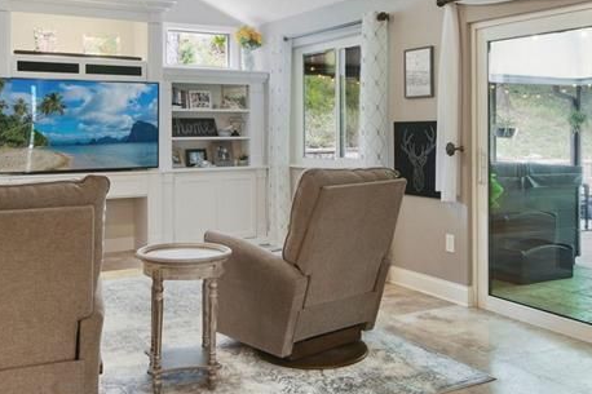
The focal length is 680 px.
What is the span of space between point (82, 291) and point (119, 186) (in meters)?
3.92

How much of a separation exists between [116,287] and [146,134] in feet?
5.57

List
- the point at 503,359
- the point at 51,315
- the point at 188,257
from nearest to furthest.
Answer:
1. the point at 51,315
2. the point at 188,257
3. the point at 503,359

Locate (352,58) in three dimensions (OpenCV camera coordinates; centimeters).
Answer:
(52, -129, 618)

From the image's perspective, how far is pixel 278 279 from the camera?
11.2 feet

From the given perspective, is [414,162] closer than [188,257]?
No

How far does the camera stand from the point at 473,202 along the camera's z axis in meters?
4.79

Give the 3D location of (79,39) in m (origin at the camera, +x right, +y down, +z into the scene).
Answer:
(-2.14, -1.56, 6.52)

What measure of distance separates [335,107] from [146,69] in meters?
1.85

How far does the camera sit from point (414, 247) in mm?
5343

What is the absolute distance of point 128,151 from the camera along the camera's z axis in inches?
253

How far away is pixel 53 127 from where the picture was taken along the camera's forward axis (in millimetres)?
6074

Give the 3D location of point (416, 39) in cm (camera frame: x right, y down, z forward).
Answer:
(92, -120, 506)

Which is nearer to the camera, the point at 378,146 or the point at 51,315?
the point at 51,315

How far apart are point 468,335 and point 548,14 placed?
2003mm

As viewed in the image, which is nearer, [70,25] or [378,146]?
[378,146]

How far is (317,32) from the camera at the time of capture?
618 centimetres

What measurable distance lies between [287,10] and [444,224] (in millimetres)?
2728

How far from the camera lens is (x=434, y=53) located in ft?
16.0

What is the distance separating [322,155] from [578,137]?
9.29 ft

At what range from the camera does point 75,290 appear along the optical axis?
2585mm

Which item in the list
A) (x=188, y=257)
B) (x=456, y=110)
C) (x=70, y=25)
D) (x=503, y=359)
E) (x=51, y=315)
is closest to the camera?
(x=51, y=315)

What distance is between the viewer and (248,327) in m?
3.66
